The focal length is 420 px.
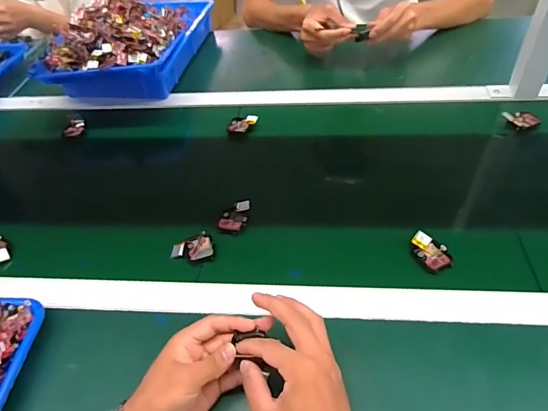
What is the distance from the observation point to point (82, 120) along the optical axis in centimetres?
76.6

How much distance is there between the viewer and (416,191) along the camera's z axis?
1107 mm

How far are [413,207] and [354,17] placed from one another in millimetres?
505

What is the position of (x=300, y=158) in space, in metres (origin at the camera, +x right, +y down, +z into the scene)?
(0.072, -0.128, 1.141)

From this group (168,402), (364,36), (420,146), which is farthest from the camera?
(420,146)

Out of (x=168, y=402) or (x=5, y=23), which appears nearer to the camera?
(x=168, y=402)

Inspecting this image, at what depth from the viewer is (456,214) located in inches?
42.64

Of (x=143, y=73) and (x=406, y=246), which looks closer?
(x=406, y=246)

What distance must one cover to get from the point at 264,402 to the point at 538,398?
10.60 inches

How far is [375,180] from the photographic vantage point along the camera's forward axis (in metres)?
1.12

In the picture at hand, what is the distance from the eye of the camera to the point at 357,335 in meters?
0.47

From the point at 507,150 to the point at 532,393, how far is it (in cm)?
57.3

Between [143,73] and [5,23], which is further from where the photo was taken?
[5,23]

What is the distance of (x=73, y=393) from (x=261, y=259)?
25.8 centimetres

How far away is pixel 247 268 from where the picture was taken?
1.786 feet

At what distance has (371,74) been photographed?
0.88m

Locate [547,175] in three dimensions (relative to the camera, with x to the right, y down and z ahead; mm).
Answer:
(625, -68, 965)

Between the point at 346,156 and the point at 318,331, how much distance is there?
0.78 m

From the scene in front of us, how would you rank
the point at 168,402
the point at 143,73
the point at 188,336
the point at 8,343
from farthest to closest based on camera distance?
the point at 143,73, the point at 8,343, the point at 188,336, the point at 168,402

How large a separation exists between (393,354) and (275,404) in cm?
16.2

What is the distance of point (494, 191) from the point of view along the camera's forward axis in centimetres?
94.3

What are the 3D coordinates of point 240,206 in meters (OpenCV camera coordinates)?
(-0.048, 0.002, 0.591)

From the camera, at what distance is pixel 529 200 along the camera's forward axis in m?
1.01
